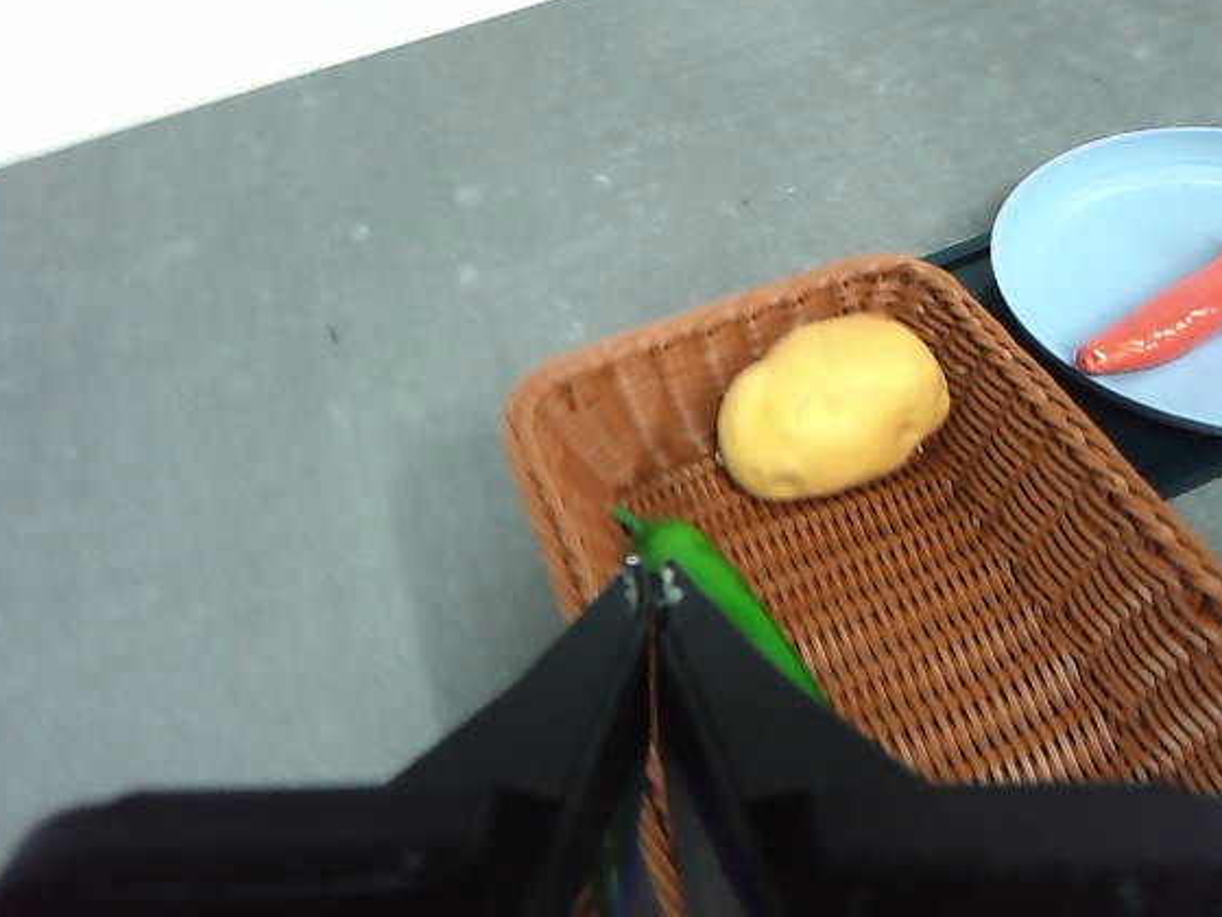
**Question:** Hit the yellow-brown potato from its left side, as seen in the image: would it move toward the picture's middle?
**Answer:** no

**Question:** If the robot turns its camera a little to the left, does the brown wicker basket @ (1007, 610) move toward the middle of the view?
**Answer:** no

